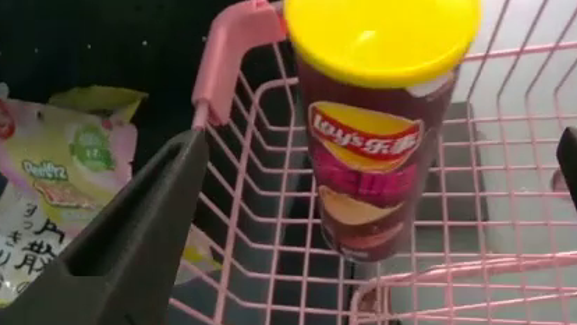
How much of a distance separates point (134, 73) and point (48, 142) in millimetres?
225

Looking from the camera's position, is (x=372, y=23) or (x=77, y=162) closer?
(x=372, y=23)

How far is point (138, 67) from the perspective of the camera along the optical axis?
55.1cm

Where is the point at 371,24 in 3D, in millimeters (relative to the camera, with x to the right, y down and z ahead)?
(29, -48, 159)

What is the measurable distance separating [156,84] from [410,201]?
1.337 ft

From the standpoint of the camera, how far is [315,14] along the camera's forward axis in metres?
0.163

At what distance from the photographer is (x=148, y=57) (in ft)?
1.747

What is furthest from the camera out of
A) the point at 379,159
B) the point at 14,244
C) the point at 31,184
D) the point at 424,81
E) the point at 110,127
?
the point at 14,244

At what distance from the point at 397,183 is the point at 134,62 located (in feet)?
1.354

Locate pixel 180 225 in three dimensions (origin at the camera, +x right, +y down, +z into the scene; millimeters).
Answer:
(-24, 14, 108)

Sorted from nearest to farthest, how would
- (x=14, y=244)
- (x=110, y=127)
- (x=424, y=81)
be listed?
(x=424, y=81), (x=110, y=127), (x=14, y=244)

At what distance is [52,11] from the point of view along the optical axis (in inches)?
19.79

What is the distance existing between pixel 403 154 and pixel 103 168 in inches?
8.56

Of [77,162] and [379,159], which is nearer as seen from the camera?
[379,159]

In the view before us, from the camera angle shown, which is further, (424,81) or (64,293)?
(424,81)

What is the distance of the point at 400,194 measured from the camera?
0.761ft

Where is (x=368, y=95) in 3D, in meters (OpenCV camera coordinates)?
(0.028, -0.023, 0.159)

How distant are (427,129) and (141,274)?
13.3 cm

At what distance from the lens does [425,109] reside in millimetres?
172

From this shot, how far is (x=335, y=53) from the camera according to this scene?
15.4 centimetres

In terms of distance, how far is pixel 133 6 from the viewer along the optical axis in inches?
18.55

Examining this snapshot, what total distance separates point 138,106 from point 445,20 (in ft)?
1.594

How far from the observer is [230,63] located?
30.3 cm
